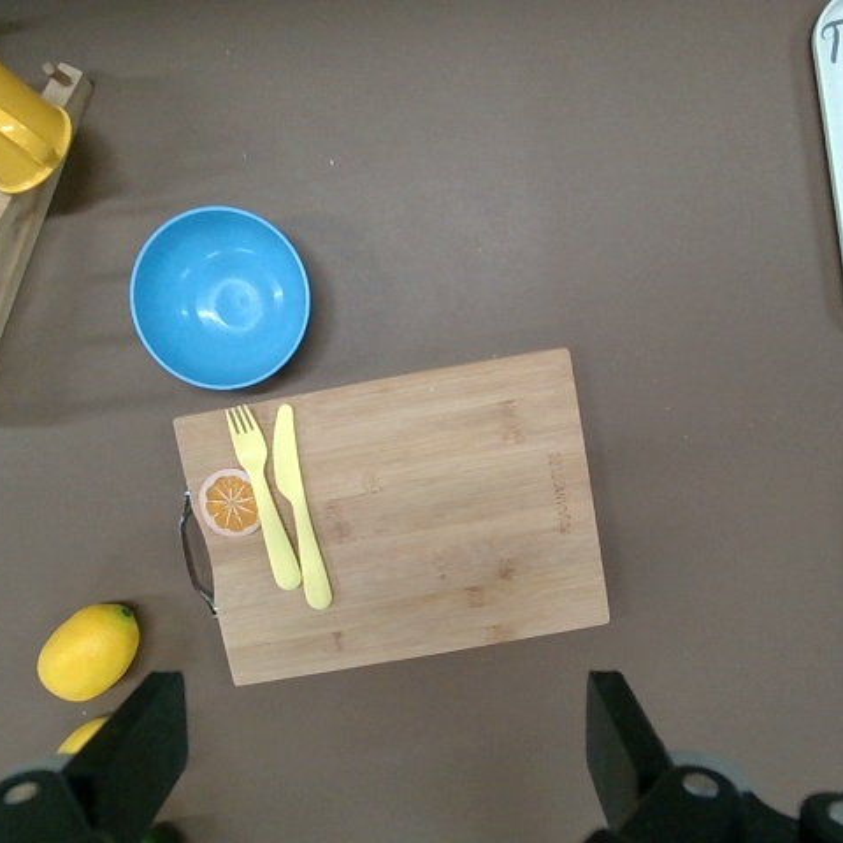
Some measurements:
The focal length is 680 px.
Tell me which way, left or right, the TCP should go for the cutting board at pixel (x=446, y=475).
right
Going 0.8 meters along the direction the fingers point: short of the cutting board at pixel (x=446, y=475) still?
no
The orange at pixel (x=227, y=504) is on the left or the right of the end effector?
left
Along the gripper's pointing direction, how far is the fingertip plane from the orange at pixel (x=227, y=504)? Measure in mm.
396 millimeters
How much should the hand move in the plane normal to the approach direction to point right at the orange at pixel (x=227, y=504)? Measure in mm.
158 millimeters left, 35 millimeters down
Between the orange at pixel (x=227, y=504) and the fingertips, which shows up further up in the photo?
the orange at pixel (x=227, y=504)
